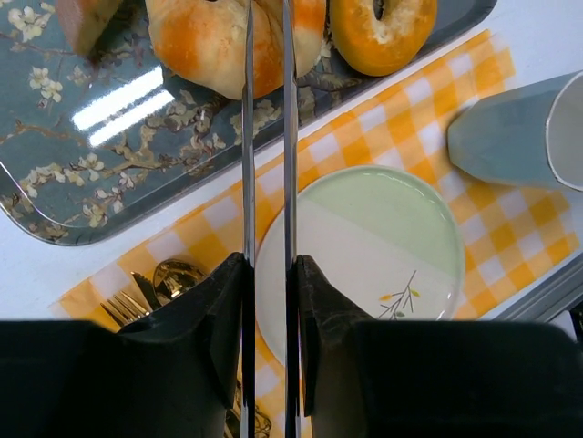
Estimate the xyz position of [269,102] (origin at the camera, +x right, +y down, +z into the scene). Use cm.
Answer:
(-1.2, -9.6, 28.7)

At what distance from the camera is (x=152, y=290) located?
0.924 feet

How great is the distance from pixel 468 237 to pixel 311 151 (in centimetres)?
18.7

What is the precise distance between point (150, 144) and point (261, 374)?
0.218 metres

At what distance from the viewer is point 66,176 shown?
0.258 m

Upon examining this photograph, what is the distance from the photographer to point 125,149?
0.265 m

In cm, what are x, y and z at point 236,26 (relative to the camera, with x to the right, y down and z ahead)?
(-2.6, -10.6, 19.3)

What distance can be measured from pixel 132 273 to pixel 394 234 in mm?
228

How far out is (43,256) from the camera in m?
0.263

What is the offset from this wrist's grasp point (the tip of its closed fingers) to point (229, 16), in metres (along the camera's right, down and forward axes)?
(-0.025, -0.127, 0.042)

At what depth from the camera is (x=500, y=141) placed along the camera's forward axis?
0.272m

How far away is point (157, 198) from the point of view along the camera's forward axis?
27.7 centimetres

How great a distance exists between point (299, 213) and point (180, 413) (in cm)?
24.3

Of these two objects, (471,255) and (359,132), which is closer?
(359,132)

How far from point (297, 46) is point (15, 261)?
0.249 meters

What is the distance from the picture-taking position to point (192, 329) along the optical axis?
71 millimetres

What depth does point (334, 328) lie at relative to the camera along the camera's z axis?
0.075m

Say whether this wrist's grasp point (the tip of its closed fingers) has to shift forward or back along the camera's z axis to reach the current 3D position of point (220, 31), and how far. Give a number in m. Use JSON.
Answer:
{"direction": "forward", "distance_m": 0.044}

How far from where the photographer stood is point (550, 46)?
0.346 m

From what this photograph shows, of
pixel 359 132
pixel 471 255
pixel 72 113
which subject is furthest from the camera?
pixel 471 255

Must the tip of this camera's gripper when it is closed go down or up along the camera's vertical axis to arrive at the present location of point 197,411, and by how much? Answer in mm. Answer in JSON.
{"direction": "down", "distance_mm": 22}

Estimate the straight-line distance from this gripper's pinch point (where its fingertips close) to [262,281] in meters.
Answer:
0.159

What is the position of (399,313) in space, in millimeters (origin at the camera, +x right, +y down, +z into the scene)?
(111, 88, 344)

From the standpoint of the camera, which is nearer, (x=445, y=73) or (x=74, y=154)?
(x=74, y=154)

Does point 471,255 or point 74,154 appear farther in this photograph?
point 471,255

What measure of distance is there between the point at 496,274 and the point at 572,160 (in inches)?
5.58

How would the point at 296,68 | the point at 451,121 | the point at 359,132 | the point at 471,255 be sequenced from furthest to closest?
the point at 471,255 → the point at 451,121 → the point at 359,132 → the point at 296,68
